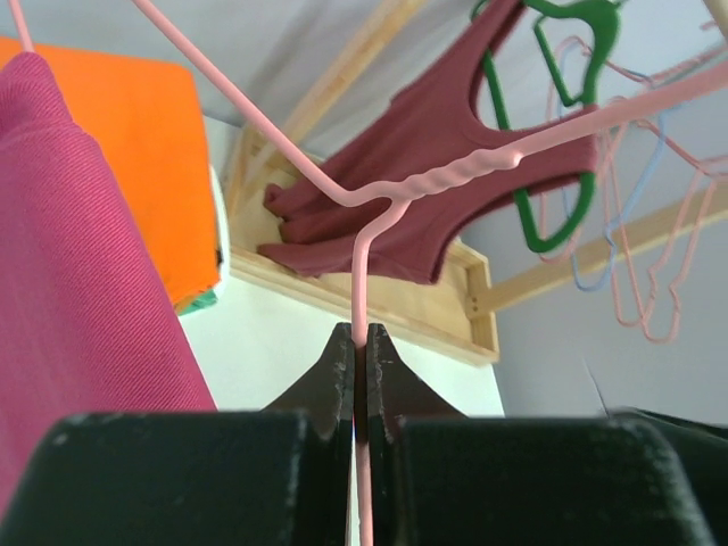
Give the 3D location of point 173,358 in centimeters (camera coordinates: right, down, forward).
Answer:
(-6.7, 2.9, 14.9)

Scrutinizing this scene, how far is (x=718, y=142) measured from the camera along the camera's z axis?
2.359 ft

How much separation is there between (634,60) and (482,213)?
1.732 ft

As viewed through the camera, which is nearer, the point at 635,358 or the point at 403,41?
the point at 403,41

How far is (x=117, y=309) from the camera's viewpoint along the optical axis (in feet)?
0.475

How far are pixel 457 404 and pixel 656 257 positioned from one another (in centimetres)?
44.9

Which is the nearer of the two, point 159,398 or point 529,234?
point 159,398

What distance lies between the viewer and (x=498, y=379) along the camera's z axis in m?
0.973

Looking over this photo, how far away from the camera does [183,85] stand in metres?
0.470

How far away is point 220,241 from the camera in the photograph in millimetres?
485

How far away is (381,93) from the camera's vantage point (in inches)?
27.96

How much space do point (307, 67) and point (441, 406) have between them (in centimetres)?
66.1

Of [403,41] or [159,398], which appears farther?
[403,41]

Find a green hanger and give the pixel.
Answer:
(546,217)

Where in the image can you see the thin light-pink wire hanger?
(444, 182)

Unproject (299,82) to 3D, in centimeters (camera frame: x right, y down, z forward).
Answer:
(-10.3, -29.1, 66.4)

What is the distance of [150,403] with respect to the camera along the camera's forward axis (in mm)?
144

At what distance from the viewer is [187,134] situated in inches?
17.53

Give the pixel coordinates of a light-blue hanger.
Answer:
(636, 192)

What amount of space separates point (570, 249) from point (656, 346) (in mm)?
225
